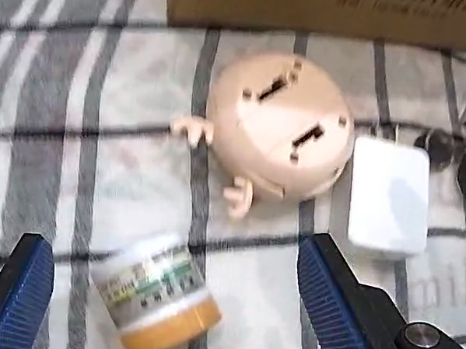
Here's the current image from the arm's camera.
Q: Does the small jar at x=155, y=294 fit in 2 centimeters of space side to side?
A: No
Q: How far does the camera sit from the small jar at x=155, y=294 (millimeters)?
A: 162 millimeters
